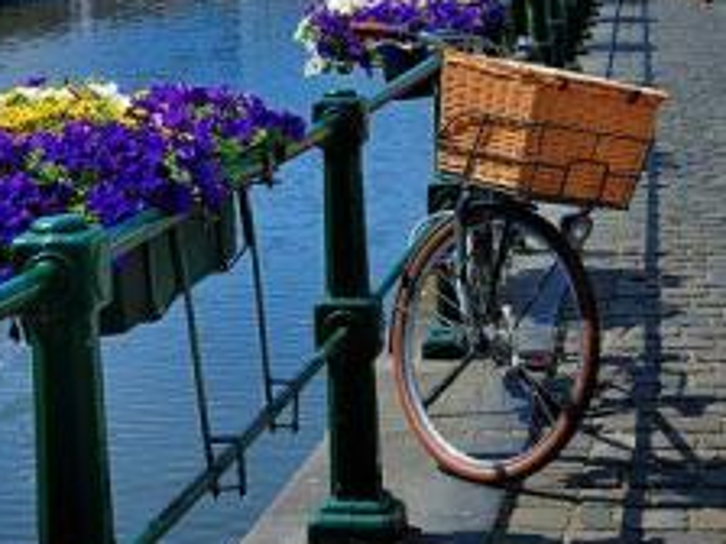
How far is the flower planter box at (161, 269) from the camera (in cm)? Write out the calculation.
Edges: (100, 320), (239, 232)
Actual span ≈ 32.1 cm
Span in pixels = √((239 - 100)² + (320 - 232)²) = 165 px
Focal length ≈ 2110 px
Depth = focal length · actual span / span in pixels = 2110 · 32.1 / 165 = 410.5 cm
